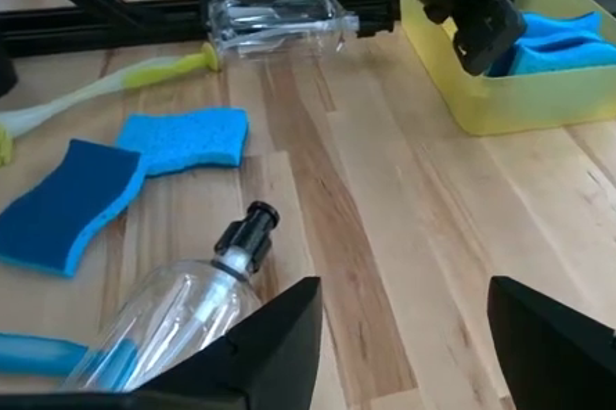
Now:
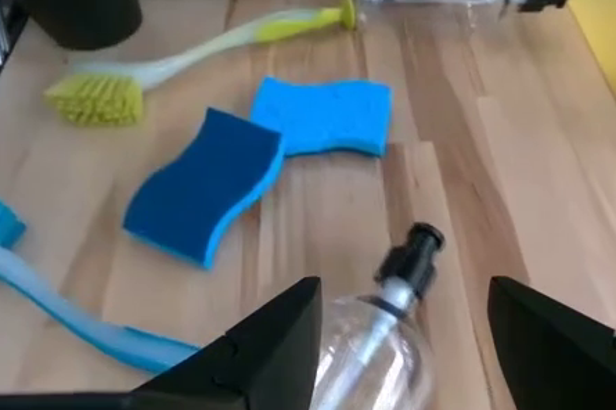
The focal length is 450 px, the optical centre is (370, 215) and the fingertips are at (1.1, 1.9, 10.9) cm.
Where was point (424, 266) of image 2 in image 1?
[259, 237]
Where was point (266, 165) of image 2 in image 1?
[126, 180]
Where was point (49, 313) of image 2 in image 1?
out of view
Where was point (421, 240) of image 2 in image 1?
[257, 216]
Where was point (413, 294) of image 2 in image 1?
[249, 258]
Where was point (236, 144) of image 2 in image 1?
[97, 166]
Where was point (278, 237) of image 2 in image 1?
[142, 242]
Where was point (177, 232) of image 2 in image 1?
[38, 247]
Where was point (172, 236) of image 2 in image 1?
[32, 251]
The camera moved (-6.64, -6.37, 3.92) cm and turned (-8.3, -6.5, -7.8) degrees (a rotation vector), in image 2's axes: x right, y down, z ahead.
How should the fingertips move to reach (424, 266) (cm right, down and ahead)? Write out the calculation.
Match in image 1: (259, 237)
Lens distortion: small
With the camera's turn undone = (259, 237) rotated by (8.3, 6.5, 7.8) degrees = (314, 160)
Shift in x = 314 - 424 = -110 px
Pixels from centre = 314 - 370 = -56 px
Depth = (focal length · move right - pixels from centre · move ahead) / shift = (450 · (-6.64) - (-56) · 3.92) / (-110) = (-2988 - (-219.52)) / (-110) = -2768.48 / (-110) = 25.2 cm
Right of the camera = (x - centre x) · depth / focal length = (424 - 370) · 25.2 / 450 = 3.0 cm
Down from the camera = (y - centre y) · depth / focal length = (266 - 215) · 25.2 / 450 = 2.9 cm
Offset = (right, down, depth) - fingertips = (3.0, 2.9, 25.2) - (1.1, 1.9, 10.9) = (1.9, 1.0, 14.3) cm
Between the fingers? no
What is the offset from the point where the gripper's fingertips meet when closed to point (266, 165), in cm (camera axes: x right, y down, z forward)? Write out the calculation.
Match in image 1: (126, 180)
Lens distortion: small
With the camera's turn undone = (126, 180) rotated by (8.3, 6.5, 7.8) degrees = (194, 88)
Shift in y = 88 - 165 = -77 px
Pixels from centre = 88 - 215 = -127 px
Depth = (focal length · move down - pixels from centre · move ahead) / shift = (450 · (-6.37) - (-127) · 3.92) / (-77) = (-2866.5 - (-497.84)) / (-77) = -2368.66 / (-77) = 30.8 cm
Right of the camera = (x - centre x) · depth / focal length = (266 - 370) · 30.8 / 450 = -7.1 cm
Down from the camera = (y - centre y) · depth / focal length = (165 - 215) · 30.8 / 450 = -3.4 cm
Offset = (right, down, depth) - fingertips = (-7.1, -3.4, 30.8) - (1.1, 1.9, 10.9) = (-8.2, -5.3, 19.9) cm
Between the fingers? no
